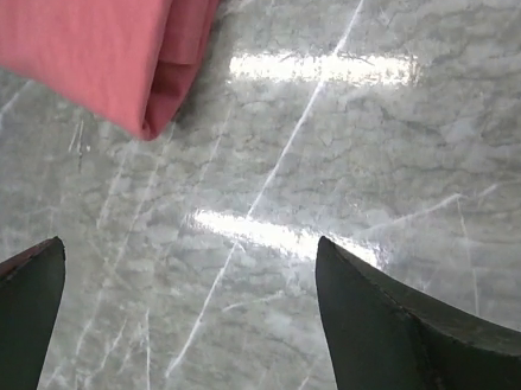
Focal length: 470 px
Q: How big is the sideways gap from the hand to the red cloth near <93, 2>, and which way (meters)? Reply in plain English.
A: The off-center distance of the red cloth near <93, 2> from the gripper centerline is 0.062 m to the left.
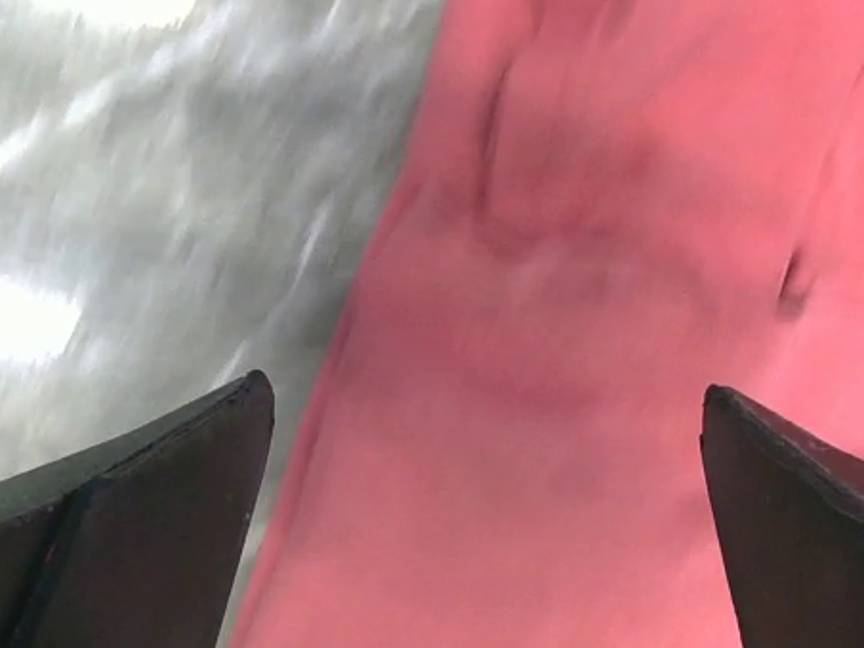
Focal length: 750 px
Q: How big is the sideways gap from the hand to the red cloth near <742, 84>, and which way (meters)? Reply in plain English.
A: The off-center distance of the red cloth near <742, 84> from the gripper centerline is 0.080 m to the right.
